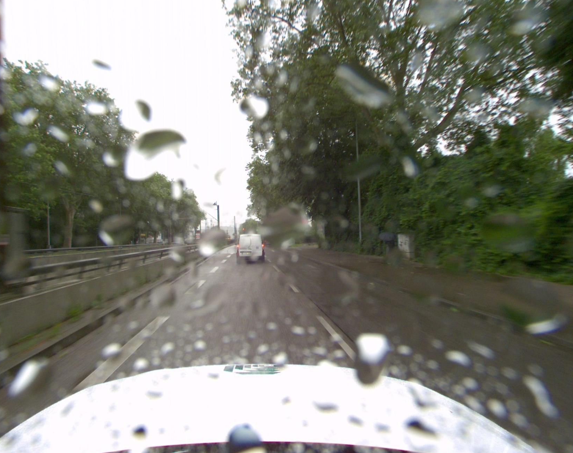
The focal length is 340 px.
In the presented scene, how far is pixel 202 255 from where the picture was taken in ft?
88.3

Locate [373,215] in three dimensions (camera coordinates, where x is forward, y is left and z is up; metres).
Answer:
(23.29, -5.58, 0.71)

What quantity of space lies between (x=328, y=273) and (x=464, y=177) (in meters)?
7.23

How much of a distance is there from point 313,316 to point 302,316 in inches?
10.0

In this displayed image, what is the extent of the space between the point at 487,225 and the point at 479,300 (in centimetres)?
764

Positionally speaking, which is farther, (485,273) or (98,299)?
(485,273)

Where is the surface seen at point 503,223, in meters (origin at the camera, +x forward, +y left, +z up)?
(13.09, -7.60, 0.09)

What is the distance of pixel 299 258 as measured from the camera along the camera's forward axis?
25.1 meters

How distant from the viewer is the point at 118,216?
65.8 metres

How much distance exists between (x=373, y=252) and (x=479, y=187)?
9591 millimetres

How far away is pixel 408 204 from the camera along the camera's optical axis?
789 inches

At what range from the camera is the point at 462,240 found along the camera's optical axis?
14627 millimetres

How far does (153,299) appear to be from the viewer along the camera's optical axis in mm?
8243

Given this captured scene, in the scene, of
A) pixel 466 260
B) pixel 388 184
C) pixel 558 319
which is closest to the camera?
pixel 558 319

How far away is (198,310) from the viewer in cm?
701

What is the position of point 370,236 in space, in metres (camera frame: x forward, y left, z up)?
(24.81, -5.78, -0.74)

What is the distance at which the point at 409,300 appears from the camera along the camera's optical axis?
856 cm

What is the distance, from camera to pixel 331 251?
101 ft

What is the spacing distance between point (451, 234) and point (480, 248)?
81.5 inches

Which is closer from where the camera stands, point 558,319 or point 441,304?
point 558,319

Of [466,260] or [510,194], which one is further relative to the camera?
[510,194]

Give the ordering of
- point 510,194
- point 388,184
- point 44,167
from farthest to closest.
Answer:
1. point 44,167
2. point 388,184
3. point 510,194

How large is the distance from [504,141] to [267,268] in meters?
12.7
